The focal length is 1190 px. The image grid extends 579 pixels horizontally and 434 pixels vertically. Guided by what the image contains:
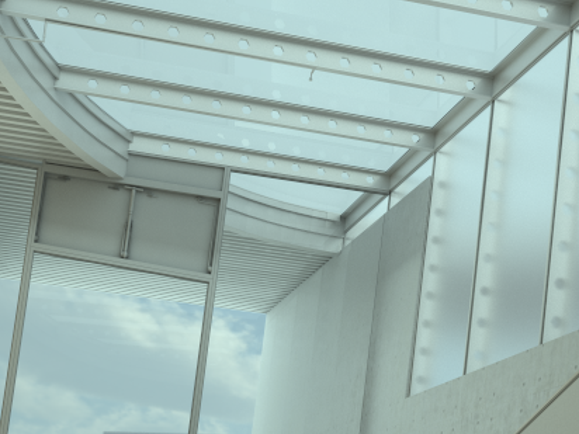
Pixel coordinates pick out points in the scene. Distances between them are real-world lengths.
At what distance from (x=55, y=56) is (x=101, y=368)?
337cm

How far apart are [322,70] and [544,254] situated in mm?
2916

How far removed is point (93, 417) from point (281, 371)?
217 centimetres

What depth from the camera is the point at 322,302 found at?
14100mm

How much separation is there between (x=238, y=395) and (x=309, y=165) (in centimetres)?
287

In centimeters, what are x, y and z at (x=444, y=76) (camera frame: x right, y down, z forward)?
(144, -126, 1133)

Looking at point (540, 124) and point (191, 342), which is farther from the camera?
point (191, 342)

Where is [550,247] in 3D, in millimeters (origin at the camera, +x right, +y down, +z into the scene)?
(2014, 230, 9233)

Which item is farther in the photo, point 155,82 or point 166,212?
point 166,212

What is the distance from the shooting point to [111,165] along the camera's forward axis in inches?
539

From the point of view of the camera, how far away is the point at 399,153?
13.9 meters

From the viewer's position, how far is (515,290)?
32.2ft

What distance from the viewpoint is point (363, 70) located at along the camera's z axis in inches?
440

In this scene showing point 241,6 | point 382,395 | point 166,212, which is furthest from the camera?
point 166,212

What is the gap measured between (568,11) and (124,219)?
602cm

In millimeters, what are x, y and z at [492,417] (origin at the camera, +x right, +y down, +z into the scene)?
(1657, 1628, 9614)

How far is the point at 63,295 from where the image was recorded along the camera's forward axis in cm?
1352

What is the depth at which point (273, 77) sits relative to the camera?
12056mm

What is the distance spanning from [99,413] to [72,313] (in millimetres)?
1129

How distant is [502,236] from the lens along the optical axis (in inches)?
409

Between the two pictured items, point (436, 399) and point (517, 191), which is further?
point (436, 399)

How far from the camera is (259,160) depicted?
14.4 m

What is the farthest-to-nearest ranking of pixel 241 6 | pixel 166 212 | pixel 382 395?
pixel 166 212 > pixel 382 395 > pixel 241 6
